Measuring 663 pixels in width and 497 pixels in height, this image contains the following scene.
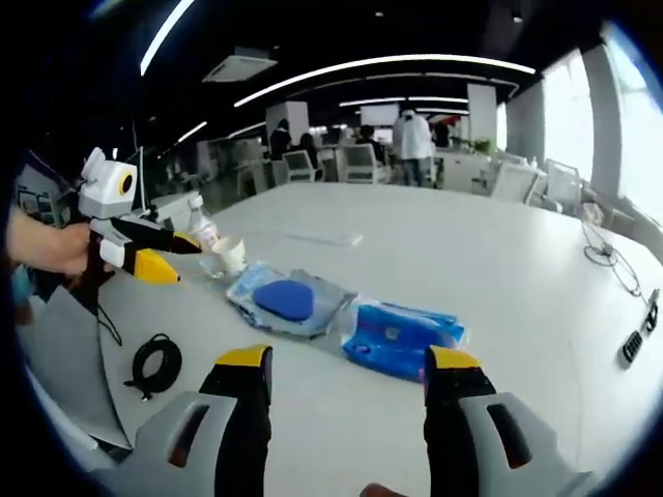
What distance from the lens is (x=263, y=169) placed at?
4111 mm

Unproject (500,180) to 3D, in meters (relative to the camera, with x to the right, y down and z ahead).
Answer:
(0.957, -0.442, 1.034)

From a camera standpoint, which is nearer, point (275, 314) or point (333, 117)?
point (275, 314)

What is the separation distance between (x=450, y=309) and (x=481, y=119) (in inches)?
221.24

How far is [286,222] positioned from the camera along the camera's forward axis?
26.35 inches

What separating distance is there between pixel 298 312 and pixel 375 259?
0.645 ft

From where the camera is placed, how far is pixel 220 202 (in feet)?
13.981

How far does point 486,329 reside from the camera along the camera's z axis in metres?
0.246

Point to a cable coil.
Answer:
(155, 362)

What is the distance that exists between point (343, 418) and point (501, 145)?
5.922 m

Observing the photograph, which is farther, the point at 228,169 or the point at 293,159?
the point at 228,169

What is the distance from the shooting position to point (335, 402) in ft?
0.631

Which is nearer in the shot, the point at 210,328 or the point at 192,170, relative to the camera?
the point at 210,328

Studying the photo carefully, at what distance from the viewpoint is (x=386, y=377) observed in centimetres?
21.5

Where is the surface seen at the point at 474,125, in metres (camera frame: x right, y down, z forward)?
(3.104, -3.019, 3.863)

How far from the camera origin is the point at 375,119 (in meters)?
2.915

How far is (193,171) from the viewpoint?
3.997 m

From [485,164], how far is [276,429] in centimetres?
329.2
